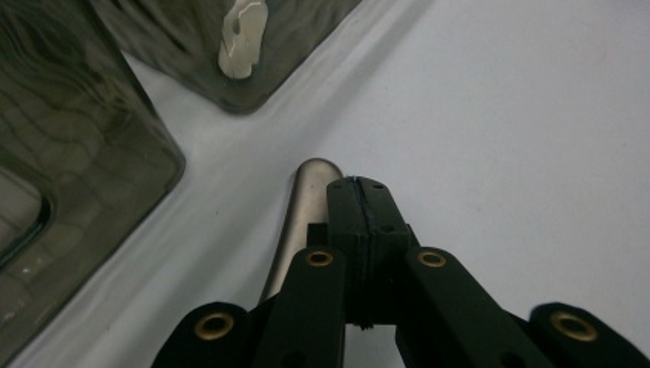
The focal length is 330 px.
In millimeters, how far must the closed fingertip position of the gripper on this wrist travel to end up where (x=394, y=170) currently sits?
23

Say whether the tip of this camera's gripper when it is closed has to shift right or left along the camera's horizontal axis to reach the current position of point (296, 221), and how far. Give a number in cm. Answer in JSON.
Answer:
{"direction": "left", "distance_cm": 1.8}

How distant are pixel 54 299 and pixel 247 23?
0.098 m

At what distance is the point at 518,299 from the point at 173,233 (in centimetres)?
11.4

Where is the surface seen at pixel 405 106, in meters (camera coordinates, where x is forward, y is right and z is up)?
(0.137, 0.033, 0.032)

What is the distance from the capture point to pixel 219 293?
10.2 cm

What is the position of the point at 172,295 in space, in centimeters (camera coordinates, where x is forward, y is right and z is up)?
(10.2, -4.7, -3.4)

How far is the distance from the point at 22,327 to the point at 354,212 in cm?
9.4

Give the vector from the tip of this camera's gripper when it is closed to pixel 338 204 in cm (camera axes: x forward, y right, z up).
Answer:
(-2.6, -0.6, 0.2)

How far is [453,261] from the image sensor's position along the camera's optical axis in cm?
7.0

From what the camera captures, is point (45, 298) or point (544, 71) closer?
point (45, 298)

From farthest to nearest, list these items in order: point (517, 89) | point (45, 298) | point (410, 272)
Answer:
1. point (517, 89)
2. point (45, 298)
3. point (410, 272)

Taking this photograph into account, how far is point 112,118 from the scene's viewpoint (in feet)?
0.263

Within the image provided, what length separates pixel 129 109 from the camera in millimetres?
83

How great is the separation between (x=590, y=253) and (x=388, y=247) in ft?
0.281

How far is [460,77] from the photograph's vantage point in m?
0.146

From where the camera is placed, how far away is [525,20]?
16.4 centimetres

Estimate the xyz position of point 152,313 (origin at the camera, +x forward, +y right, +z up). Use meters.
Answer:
(0.099, -0.052, -0.039)

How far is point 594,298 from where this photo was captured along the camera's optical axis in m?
0.106

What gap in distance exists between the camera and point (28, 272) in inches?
3.18

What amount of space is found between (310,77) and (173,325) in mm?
105

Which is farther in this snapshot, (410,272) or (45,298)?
(45,298)

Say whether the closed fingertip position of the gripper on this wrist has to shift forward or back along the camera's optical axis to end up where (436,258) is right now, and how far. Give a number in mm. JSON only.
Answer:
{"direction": "back", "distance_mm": 42}

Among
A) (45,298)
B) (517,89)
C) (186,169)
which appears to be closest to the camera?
(45,298)

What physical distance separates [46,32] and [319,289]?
0.067 meters

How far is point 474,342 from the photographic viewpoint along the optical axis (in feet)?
0.160

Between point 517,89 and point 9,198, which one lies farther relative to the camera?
point 517,89
